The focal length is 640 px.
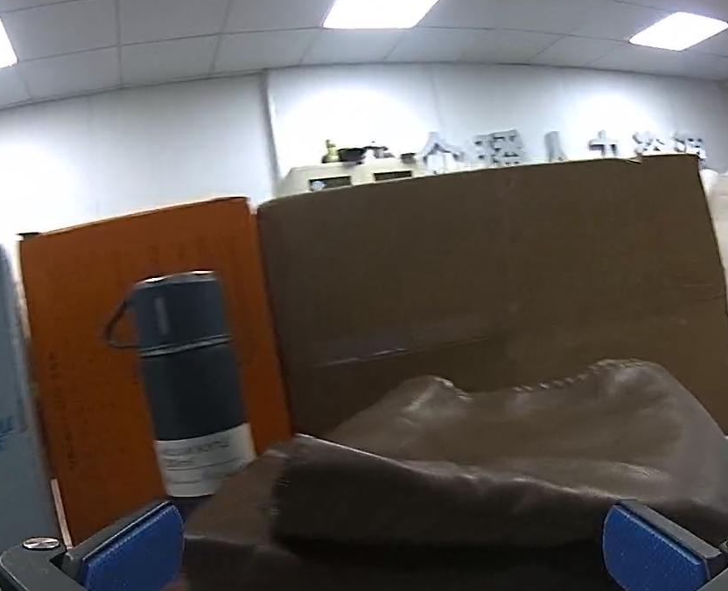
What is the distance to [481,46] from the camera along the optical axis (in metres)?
4.191

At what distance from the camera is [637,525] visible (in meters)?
0.105

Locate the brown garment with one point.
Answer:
(498, 468)

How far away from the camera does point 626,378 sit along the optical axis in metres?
0.298

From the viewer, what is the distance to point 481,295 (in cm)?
51.1

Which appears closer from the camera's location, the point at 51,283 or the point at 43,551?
the point at 43,551

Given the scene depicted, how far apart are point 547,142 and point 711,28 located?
1.528 metres

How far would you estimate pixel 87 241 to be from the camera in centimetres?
46.9

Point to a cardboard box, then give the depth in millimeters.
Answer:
(498, 290), 512 millimeters

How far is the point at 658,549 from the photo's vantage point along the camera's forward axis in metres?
0.097

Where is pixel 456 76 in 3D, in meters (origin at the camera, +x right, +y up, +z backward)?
(0.633, 1.544, -4.389)

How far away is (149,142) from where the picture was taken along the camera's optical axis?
3867 millimetres

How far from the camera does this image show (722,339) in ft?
1.727

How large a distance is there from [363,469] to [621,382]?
0.491 feet

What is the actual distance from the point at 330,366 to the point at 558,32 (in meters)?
4.206

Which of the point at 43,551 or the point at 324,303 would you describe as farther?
the point at 324,303

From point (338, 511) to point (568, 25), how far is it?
4367mm

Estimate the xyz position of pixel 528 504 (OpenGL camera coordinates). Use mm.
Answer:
(54, -69, -204)

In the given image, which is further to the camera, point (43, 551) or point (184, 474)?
point (184, 474)
